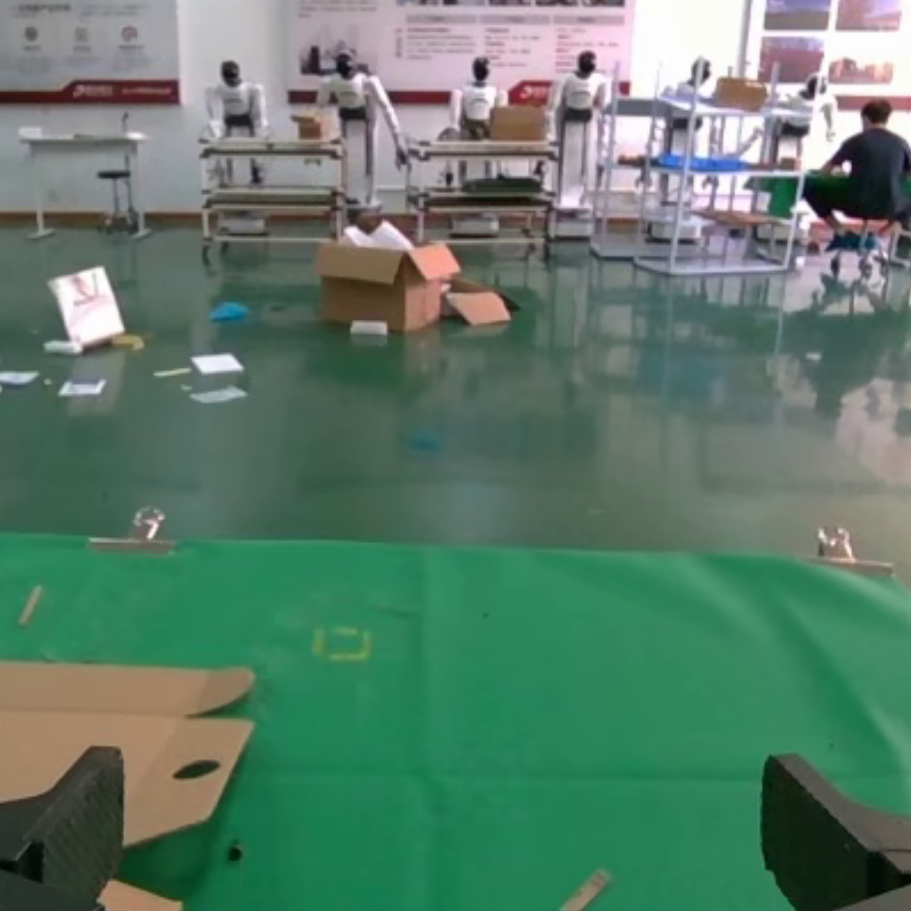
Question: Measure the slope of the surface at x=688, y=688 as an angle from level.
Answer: approximately 0 degrees

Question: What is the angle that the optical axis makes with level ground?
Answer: approximately 20 degrees

